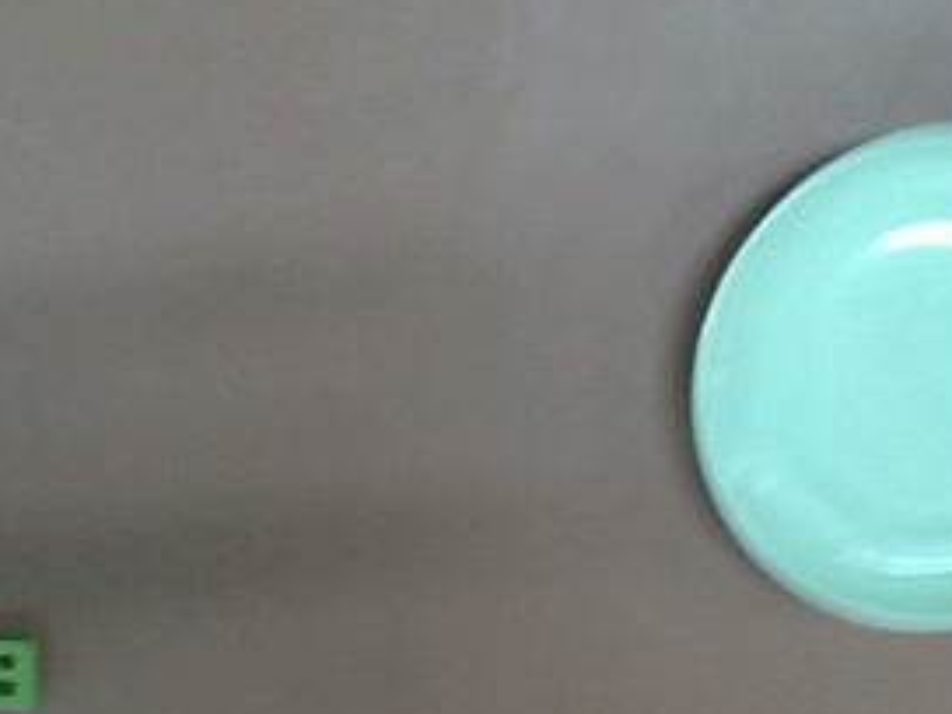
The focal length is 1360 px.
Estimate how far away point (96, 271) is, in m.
0.534
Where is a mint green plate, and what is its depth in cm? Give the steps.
Pixel: (946, 365)
Edges: (946, 127), (946, 628)
Size in pixels = 628 - 127 = 501 px
True size ≈ 20.0 cm
Distance = focal length · true size / size in pixels = 1360 · 20.0 / 501 = 54.3 cm
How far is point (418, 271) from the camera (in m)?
0.537
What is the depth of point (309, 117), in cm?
52.4
